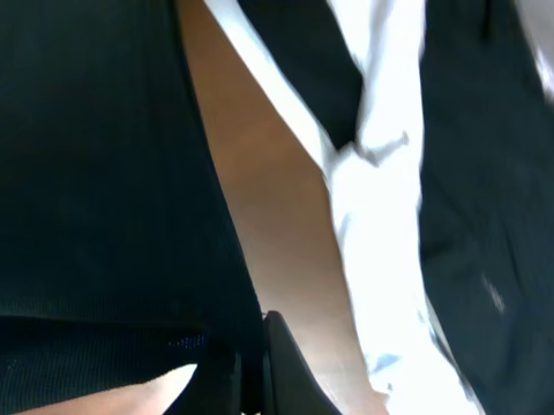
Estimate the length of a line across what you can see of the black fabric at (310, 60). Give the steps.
Real size ≈ 6.0 cm
Opposite edges: (286, 76), (343, 40)
Apparent size = √((343 − 286)² + (76 − 40)²) = 67 px
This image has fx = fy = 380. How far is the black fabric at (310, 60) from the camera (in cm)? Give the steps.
Depth = focal length × real size / apparent size = 380 × 6.0 / 67 = 34.0 cm
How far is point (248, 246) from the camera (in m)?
0.381
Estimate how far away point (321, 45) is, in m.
0.342
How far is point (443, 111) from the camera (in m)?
0.321
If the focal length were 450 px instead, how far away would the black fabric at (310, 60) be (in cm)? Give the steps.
Depth = focal length × real size / apparent size = 450 × 6.0 / 67 = 40.3 cm
